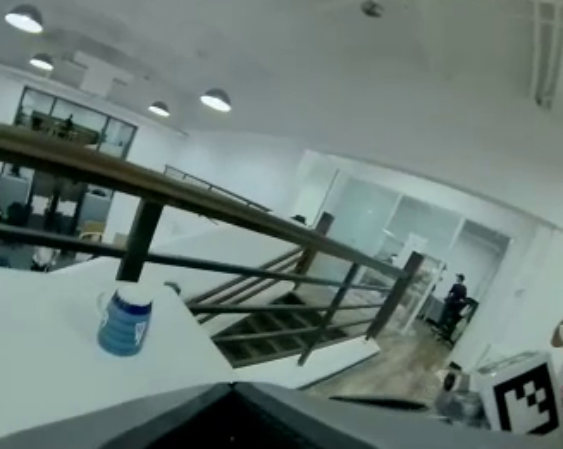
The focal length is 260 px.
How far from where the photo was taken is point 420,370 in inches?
144.79

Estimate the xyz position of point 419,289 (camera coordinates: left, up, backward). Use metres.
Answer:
(-3.066, -1.354, -5.427)

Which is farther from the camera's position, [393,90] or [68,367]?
[393,90]

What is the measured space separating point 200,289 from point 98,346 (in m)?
2.820

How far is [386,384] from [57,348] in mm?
3538

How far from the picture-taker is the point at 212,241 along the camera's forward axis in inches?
118.93

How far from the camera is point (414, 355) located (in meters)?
4.175

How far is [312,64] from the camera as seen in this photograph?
4.228 m

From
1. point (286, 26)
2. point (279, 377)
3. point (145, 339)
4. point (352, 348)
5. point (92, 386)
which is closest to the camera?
point (92, 386)

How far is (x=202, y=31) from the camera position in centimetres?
399.3

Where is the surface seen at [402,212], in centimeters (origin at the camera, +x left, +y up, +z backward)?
(-277.3, 31.6, -592.6)

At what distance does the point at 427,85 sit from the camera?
144.46 inches

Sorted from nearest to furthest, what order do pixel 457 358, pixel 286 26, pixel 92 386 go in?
pixel 92 386
pixel 286 26
pixel 457 358

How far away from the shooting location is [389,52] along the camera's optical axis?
3.464m

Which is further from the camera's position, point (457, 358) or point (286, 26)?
point (457, 358)

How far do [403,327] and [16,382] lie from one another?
6.199 meters

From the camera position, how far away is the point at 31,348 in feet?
0.790

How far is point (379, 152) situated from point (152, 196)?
4.173 meters

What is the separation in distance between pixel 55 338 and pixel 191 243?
2.593 m

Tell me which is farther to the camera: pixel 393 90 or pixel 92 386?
pixel 393 90

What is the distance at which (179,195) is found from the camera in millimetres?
716

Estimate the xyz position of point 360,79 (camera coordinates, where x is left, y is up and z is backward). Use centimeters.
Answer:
(-135.1, 239.8, -414.3)

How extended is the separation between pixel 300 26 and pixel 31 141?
13.898ft
